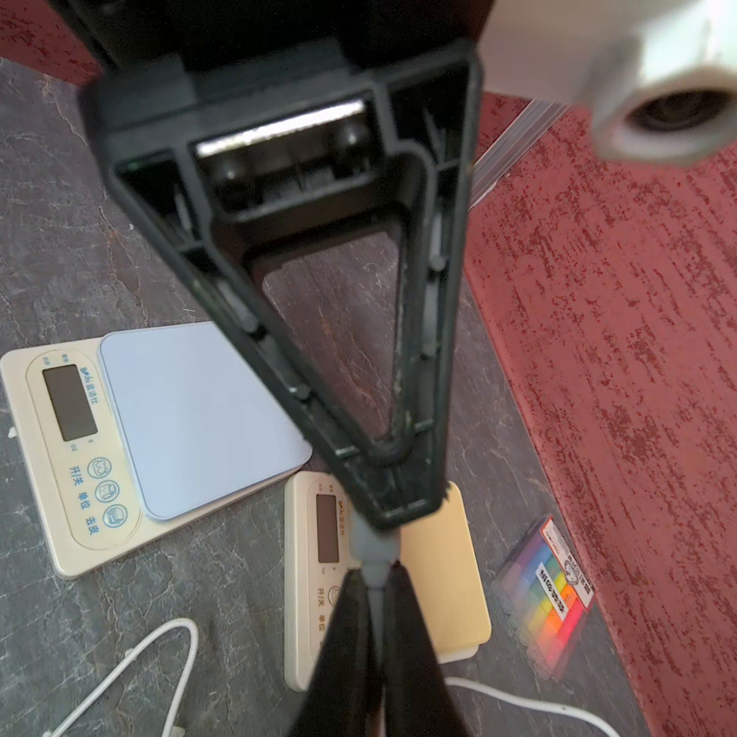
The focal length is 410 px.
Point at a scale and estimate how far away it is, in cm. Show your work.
Location: (153, 428)
Edges: (101, 338), (189, 522)
Size in the image = √((189 − 101)² + (522 − 338)²) = 204 px
True size ≈ 12.9 cm
Depth = focal length × true size ÷ size in the image = 410 × 12.9 ÷ 204 = 25.9 cm
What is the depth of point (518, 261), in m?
0.652
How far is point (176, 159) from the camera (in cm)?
6.4
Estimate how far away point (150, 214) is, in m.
0.067
